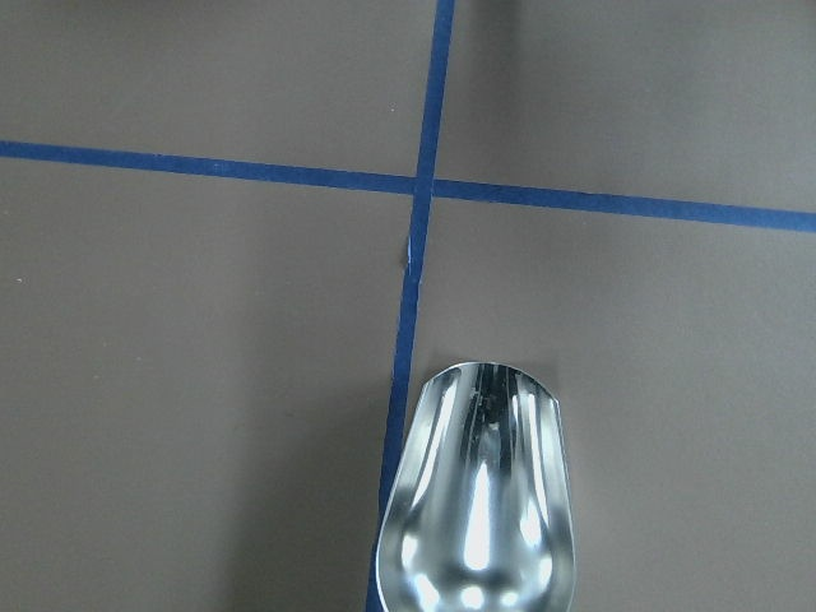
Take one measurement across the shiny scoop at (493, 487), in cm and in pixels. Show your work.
Actual span ~ 9.4 cm
Edges: (392, 487), (569, 487)
Span in pixels = 569 - 392 = 177 px
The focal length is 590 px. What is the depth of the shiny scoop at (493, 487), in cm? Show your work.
Distance from the camera = focal length * actual span / span in pixels = 590 * 9.4 / 177 = 31.3 cm
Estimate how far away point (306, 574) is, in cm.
34.3
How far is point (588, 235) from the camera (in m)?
0.325
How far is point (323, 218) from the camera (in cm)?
34.2
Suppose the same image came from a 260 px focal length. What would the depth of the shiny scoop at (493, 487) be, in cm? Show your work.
Distance from the camera = focal length * actual span / span in pixels = 260 * 9.4 / 177 = 13.8 cm
